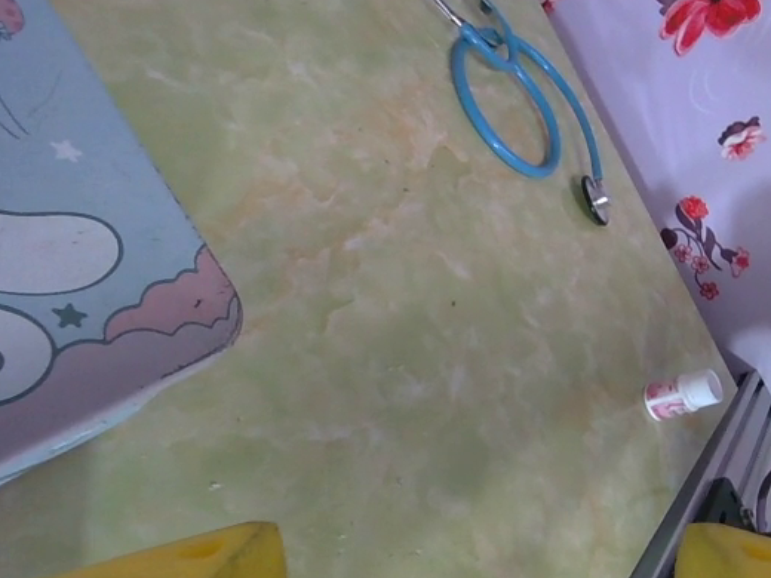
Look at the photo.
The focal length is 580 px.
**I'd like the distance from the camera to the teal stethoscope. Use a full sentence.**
The z-distance from the camera to the teal stethoscope is 44.1 cm.

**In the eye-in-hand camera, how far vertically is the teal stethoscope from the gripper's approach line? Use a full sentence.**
Relative to where the jaws point in the wrist view, the teal stethoscope is 5.2 cm up.

